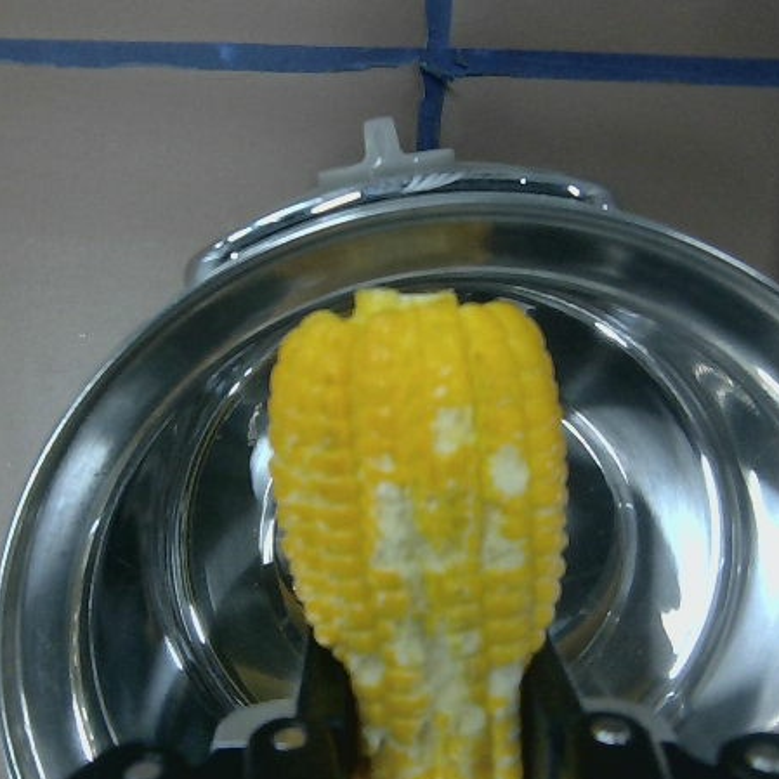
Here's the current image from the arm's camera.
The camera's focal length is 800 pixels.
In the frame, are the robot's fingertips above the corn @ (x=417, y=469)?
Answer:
No.
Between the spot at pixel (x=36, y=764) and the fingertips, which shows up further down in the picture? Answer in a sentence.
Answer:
The spot at pixel (x=36, y=764) is further down in the picture.
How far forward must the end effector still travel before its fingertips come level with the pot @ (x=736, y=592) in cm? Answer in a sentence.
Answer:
The axial distance from the jaws to the pot @ (x=736, y=592) is 10.4 cm.
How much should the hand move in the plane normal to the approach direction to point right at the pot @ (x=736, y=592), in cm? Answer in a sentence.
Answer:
To center the pot @ (x=736, y=592) on the tool axis, the gripper moves 11.0 cm right and 2.5 cm down.
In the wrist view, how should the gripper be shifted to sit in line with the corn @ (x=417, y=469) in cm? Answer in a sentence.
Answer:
The sideways and vertical offset from the gripper's axis to the corn @ (x=417, y=469) is 0.4 cm left and 4.8 cm up.
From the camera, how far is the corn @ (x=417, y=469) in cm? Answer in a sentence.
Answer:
The corn @ (x=417, y=469) is at a depth of 12.0 cm.
